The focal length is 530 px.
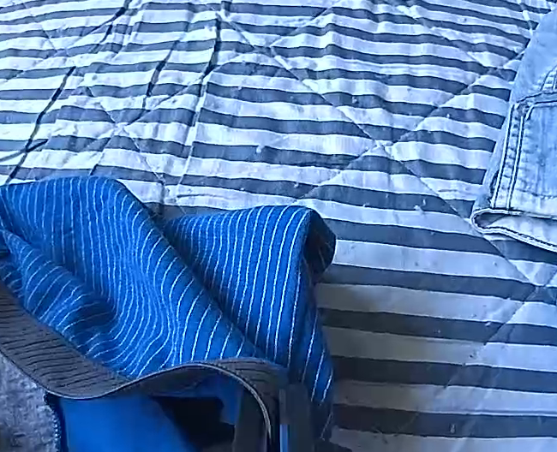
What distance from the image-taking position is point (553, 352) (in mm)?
206

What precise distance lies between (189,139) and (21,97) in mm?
126

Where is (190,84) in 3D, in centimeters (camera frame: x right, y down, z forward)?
(-5.1, -8.3, 29.8)

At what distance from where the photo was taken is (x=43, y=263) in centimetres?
20.5

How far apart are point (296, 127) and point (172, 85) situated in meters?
0.080

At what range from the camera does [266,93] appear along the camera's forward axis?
0.955 ft

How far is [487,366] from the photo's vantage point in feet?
0.671

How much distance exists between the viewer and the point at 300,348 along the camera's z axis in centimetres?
17.0

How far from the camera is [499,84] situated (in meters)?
0.293

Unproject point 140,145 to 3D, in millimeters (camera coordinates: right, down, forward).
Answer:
(-74, -43, 274)

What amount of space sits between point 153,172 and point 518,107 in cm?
20.0

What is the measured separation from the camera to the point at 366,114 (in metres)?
0.280

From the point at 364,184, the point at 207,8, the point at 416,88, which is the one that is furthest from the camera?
the point at 207,8

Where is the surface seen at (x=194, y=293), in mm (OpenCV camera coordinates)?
(-28, 23, 177)

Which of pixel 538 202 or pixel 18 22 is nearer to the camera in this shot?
pixel 538 202

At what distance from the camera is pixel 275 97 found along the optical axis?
28.9 cm

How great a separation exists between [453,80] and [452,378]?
6.97 inches

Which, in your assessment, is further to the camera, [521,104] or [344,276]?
[521,104]

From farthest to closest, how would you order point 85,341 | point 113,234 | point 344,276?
1. point 344,276
2. point 113,234
3. point 85,341

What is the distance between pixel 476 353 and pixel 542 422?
4.2 centimetres

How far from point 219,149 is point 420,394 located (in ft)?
0.509

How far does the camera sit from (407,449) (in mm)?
189
